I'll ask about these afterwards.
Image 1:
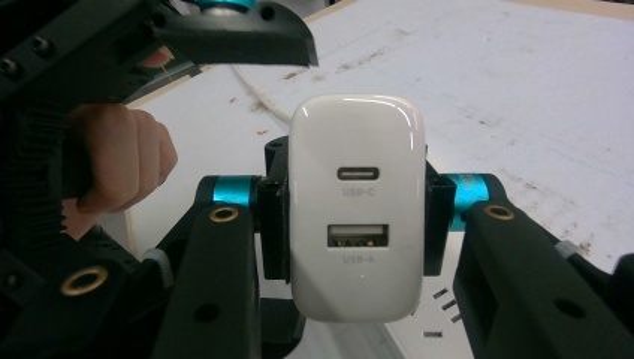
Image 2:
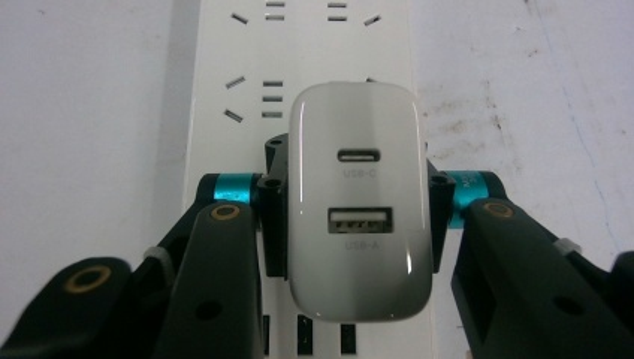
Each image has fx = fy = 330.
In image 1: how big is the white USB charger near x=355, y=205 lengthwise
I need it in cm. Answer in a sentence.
Lengthwise, the white USB charger near x=355, y=205 comes in at around 5.9 centimeters.

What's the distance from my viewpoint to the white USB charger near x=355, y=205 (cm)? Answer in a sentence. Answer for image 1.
From where the picture was taken, the white USB charger near x=355, y=205 is about 8.3 centimeters away.

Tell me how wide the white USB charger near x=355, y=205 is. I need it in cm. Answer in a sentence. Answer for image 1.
Side to side, the width of the white USB charger near x=355, y=205 is about 3.4 centimeters.

